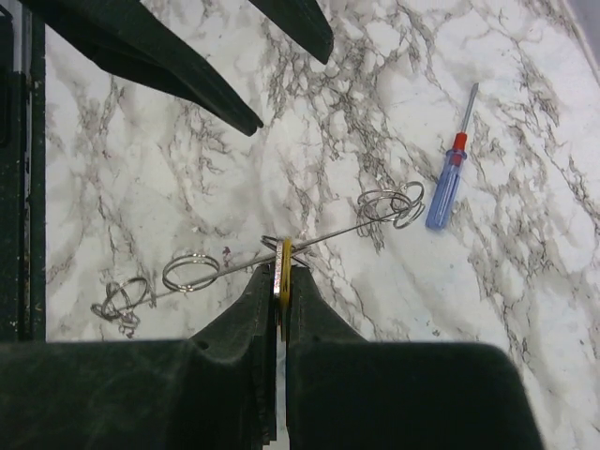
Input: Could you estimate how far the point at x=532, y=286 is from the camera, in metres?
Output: 0.399 m
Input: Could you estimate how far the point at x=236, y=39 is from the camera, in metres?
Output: 0.492 m
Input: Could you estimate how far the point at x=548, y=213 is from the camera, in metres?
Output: 0.420 m
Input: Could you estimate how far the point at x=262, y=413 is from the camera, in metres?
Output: 0.088 m
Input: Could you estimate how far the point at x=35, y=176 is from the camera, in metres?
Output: 0.452 m
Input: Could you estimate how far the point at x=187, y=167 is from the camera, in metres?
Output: 0.445 m
